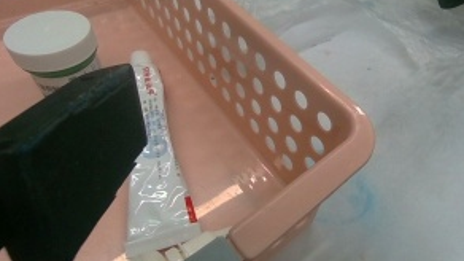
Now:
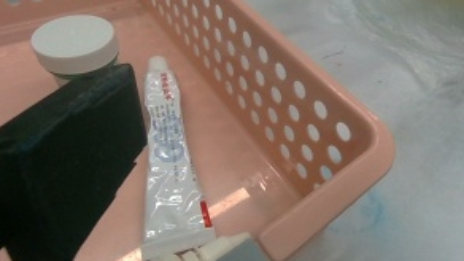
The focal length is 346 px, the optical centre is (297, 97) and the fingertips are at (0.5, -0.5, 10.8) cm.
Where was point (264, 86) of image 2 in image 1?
[246, 77]
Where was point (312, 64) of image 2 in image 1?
[291, 54]
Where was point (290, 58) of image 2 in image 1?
[268, 48]
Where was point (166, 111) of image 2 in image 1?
[149, 106]
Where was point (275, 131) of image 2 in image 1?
[260, 123]
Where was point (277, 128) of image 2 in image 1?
[261, 119]
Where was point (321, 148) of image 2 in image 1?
[304, 139]
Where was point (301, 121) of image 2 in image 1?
[283, 112]
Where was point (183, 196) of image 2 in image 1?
[167, 192]
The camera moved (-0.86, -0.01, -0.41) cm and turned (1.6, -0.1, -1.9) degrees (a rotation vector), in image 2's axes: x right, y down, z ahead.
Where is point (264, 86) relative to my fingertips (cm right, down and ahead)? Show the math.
Match in image 1: (246, 77)
Lens distortion: small
Without the rotation = (246, 77) rotated by (-1.6, 0.1, 1.9) degrees = (247, 85)
Parallax in x = 247 - 264 = -17 px
Pixels from centre = 247 - 297 = -50 px
Depth = (focal length * move right - pixels from centre * move ahead) / parallax = (346 * (-0.86) - (-50) * (-0.41)) / (-17) = (-297.56 - 20.5) / (-17) = -318.06 / (-17) = 18.7 cm
Right of the camera = (x - centre x) * depth / focal length = (264 - 297) * 18.7 / 346 = -1.8 cm
Down from the camera = (y - centre y) * depth / focal length = (86 - 97) * 18.7 / 346 = -0.6 cm
From the fingertips = (right, down, depth) - fingertips = (-1.8, -0.6, 18.7) - (0.5, -0.5, 10.8) = (-2.3, -0.1, 7.9) cm
Would the fingertips close on that exact spot? no
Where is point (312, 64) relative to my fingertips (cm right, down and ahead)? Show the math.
Match in image 1: (291, 54)
Lens distortion: small
Without the rotation = (291, 54) rotated by (-1.6, 0.1, 1.9) degrees = (293, 64)
Parallax in x = 293 - 312 = -19 px
Pixels from centre = 293 - 297 = -4 px
Depth = (focal length * move right - pixels from centre * move ahead) / parallax = (346 * (-0.86) - (-4) * (-0.41)) / (-19) = (-297.56 - 1.64) / (-19) = -299.2 / (-19) = 15.7 cm
Right of the camera = (x - centre x) * depth / focal length = (312 - 297) * 15.7 / 346 = 0.7 cm
Down from the camera = (y - centre y) * depth / focal length = (64 - 97) * 15.7 / 346 = -1.5 cm
From the fingertips = (right, down, depth) - fingertips = (0.7, -1.5, 15.7) - (0.5, -0.5, 10.8) = (0.2, -1.0, 4.9) cm
Would the fingertips close on that exact spot? no
